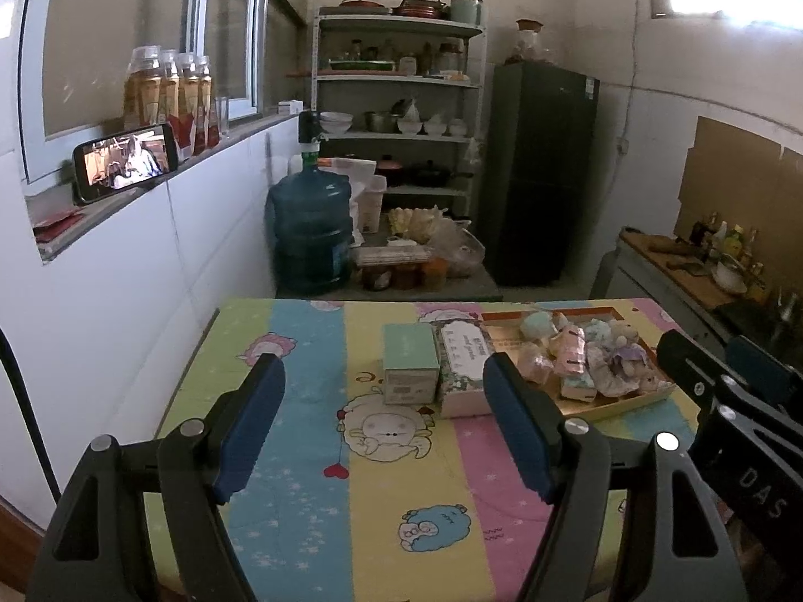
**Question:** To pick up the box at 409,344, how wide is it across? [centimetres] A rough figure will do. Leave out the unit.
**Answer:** 7

